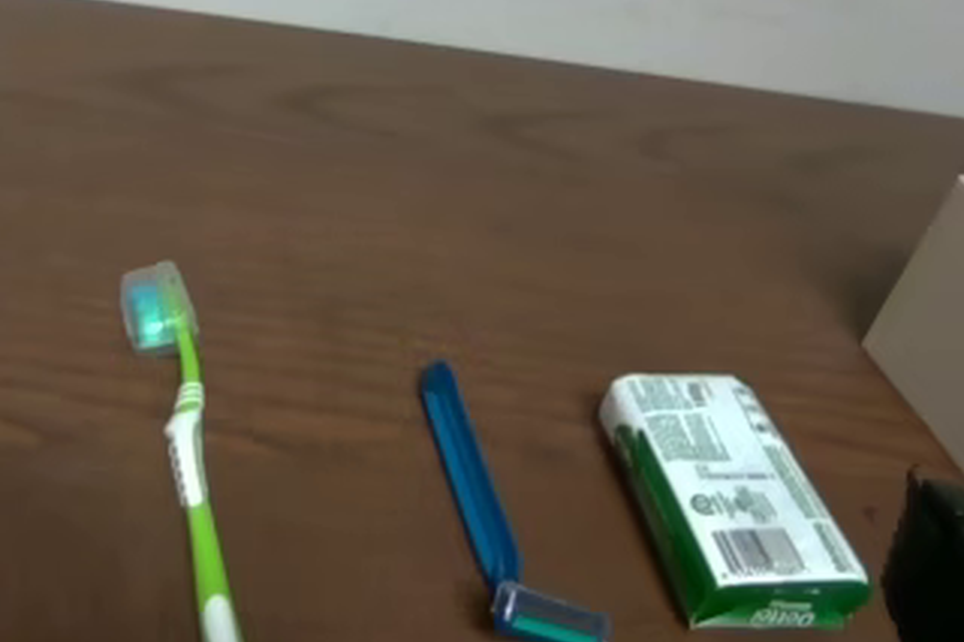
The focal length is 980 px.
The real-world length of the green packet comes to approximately 8.5 centimetres.
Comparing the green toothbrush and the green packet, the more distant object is the green toothbrush.
